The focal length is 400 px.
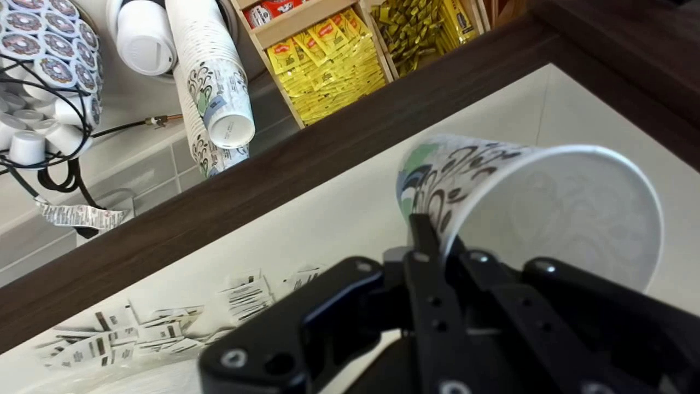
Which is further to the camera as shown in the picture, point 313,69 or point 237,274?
point 313,69

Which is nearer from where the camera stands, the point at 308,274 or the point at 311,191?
the point at 311,191

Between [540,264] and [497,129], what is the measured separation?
0.689 feet

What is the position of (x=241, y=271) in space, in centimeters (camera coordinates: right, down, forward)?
(-8.5, 5.6, 30.8)

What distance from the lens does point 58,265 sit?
0.967 feet

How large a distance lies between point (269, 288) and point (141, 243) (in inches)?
4.16

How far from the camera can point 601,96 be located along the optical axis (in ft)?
0.833

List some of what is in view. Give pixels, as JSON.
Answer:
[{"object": "patterned paper cup", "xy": [525, 207]}]

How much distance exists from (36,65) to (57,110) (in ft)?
0.222

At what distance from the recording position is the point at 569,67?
0.272 m

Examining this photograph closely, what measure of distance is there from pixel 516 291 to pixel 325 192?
0.190m

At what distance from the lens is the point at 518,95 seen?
0.289m

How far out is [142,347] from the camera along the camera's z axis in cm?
32.4

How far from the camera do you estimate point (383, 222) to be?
337 millimetres

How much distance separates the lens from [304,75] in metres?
0.592

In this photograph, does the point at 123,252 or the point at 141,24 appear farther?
the point at 141,24

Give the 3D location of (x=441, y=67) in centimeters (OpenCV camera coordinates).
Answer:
(6.6, -9.9, 30.2)

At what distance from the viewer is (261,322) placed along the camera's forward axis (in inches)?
3.79
